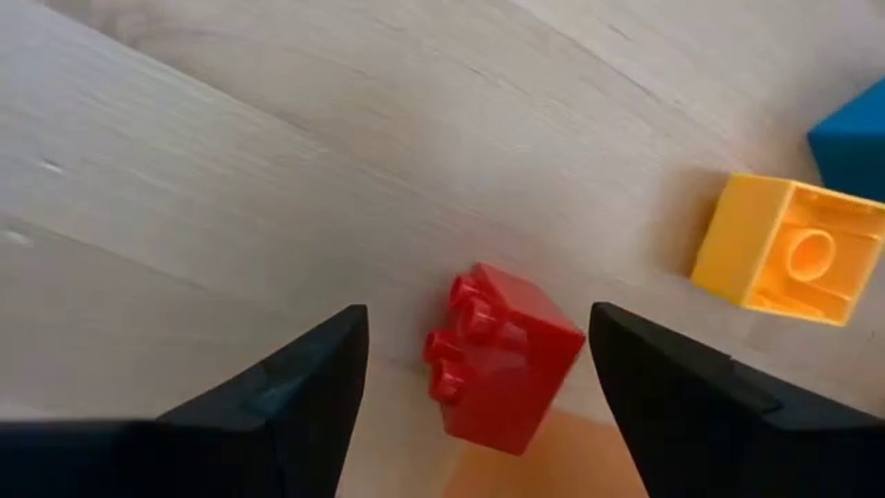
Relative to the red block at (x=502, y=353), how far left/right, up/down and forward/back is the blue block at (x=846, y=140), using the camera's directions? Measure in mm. 91 right, 50 up, 18 forward
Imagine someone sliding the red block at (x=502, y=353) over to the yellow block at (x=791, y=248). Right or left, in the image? right
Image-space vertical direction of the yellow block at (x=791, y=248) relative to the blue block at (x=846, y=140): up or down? down
